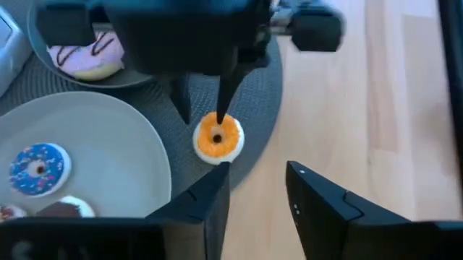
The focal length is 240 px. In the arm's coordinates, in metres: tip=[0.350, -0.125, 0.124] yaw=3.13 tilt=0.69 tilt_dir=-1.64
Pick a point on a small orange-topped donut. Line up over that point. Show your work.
Small orange-topped donut: pixel (218, 138)
Going straight down, the gripper lands at: (238, 195)
Error right in the image ~ -0.021 m
Error up in the image ~ 0.054 m
Image right, in the arm's axes = (cos(yaw), sin(yaw)) = (cos(3.13), sin(3.13)) = (-1.000, 0.012)
Image up, in the arm's axes = (-sin(yaw), cos(yaw)) = (-0.012, -1.000)
Move = error right * image right + error up * image up = -0.021 * (-1.000, 0.012) + 0.054 * (-0.012, -1.000) = (0.020, -0.054) m
Goal = tip + move = (0.350, -0.125) + (0.020, -0.054) = (0.370, -0.179) m
Length of the move = sqrt(0.020**2 + (-0.054)**2) = 0.058 m
Lined up before the move (within 0.02 m)? 0.058 >= 0.02, so no
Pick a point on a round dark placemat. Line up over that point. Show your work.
Round dark placemat: pixel (255, 107)
Going straight down, the gripper lands at: (238, 195)
Error right in the image ~ 0.018 m
Error up in the image ~ 0.092 m
Image right, in the arm's axes = (cos(yaw), sin(yaw)) = (cos(3.13), sin(3.13)) = (-1.000, 0.012)
Image up, in the arm's axes = (-sin(yaw), cos(yaw)) = (-0.012, -1.000)
Move = error right * image right + error up * image up = 0.018 * (-1.000, 0.012) + 0.092 * (-0.012, -1.000) = (-0.019, -0.092) m
Goal = tip + move = (0.350, -0.125) + (-0.019, -0.092) = (0.331, -0.217) m
Length of the move = sqrt((-0.019)**2 + (-0.092)**2) = 0.094 m
Lined up before the move (within 0.02 m)? 0.094 >= 0.02, so no
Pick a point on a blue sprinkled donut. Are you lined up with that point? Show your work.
Blue sprinkled donut: pixel (40, 165)
Going straight down, the gripper lands at: (238, 195)
Error right in the image ~ -0.183 m
Error up in the image ~ 0.025 m
Image right, in the arm's axes = (cos(yaw), sin(yaw)) = (cos(3.13), sin(3.13)) = (-1.000, 0.012)
Image up, in the arm's axes = (-sin(yaw), cos(yaw)) = (-0.012, -1.000)
Move = error right * image right + error up * image up = -0.183 * (-1.000, 0.012) + 0.025 * (-0.012, -1.000) = (0.183, -0.027) m
Goal = tip + move = (0.350, -0.125) + (0.183, -0.027) = (0.533, -0.152) m
Length of the move = sqrt(0.183**2 + (-0.027)**2) = 0.185 m
Lined up (within 0.02 m)? 0.185 >= 0.02, so no
